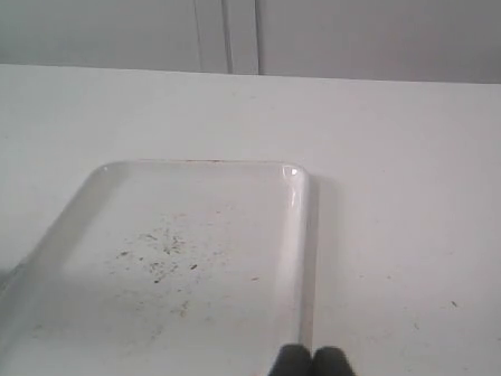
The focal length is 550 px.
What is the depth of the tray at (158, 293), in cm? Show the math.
True size: about 19.6 cm
Edges: (12, 275), (301, 284)
Size in the image = sqrt((301 - 12)^2 + (284 - 275)^2) = 289 px
Distance = focal length * true size / size in the image = 550 * 19.6 / 289 = 37.3 cm
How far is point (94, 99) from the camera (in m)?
0.65
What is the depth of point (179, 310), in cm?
36.1
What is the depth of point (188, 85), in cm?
69.2
